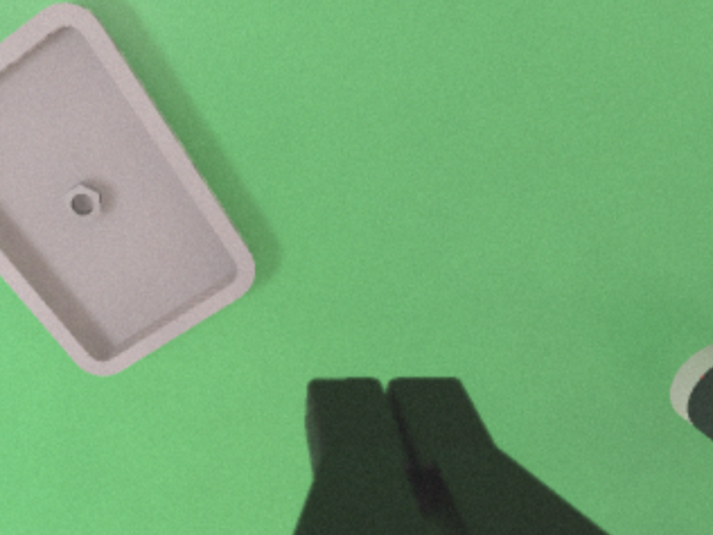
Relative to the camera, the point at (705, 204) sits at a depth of 39.3 centimeters.
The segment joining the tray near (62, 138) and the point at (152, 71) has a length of 5.0 centimeters.
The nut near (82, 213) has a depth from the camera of 30.6 centimeters.
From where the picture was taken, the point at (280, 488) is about 39.3 centimeters away.
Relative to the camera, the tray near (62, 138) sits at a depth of 29.8 centimeters.
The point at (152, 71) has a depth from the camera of 30.3 centimeters.
